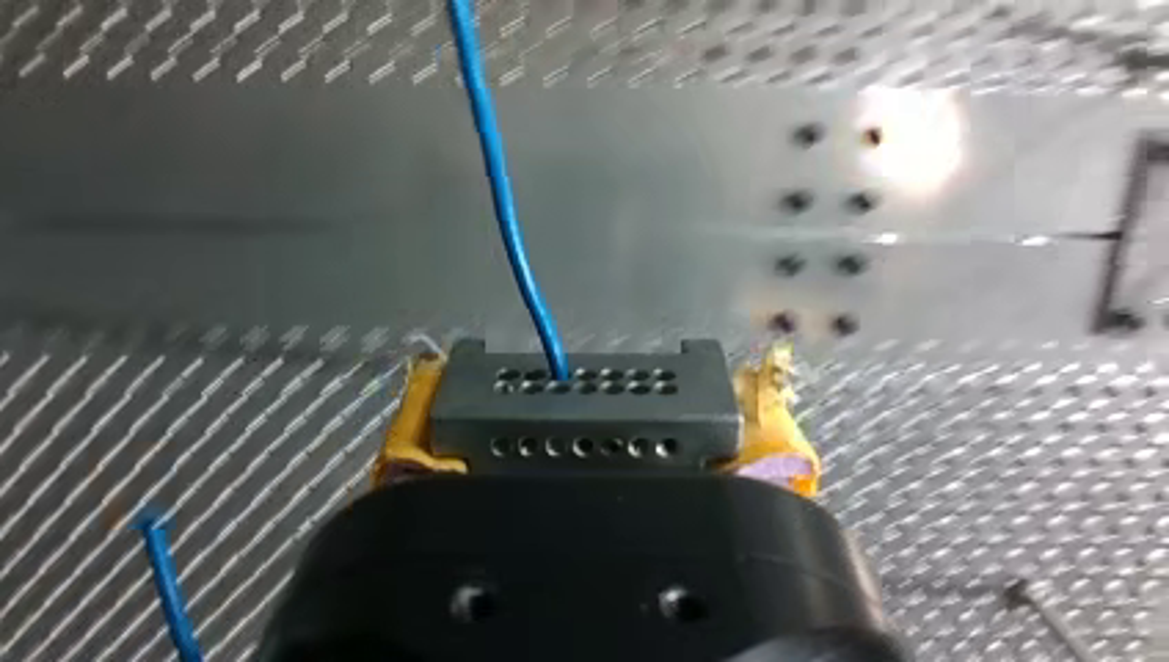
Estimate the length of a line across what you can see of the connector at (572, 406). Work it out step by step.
Actual span ≈ 4.3 cm
Endpoints: (431, 406), (737, 406)
Apparent span = 737 - 431 = 306 px
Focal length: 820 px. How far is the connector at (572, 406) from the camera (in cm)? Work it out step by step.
Depth = focal length · actual span / apparent span = 820 · 4.3 / 306 = 11.5 cm
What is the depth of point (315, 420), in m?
0.43
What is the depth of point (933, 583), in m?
0.46
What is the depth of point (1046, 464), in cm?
44.2
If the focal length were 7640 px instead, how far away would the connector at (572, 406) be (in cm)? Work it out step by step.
Depth = focal length · actual span / apparent span = 7640 · 4.3 / 306 = 107.4 cm
